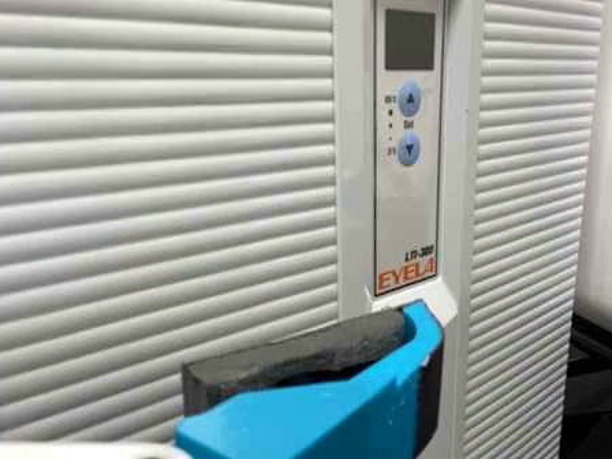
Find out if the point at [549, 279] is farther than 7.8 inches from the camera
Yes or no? yes
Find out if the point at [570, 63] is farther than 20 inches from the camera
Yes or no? no
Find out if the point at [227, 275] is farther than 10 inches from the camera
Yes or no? no
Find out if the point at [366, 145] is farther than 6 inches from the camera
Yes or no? yes
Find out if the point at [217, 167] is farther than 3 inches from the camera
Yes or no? yes
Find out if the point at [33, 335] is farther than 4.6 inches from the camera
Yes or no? yes
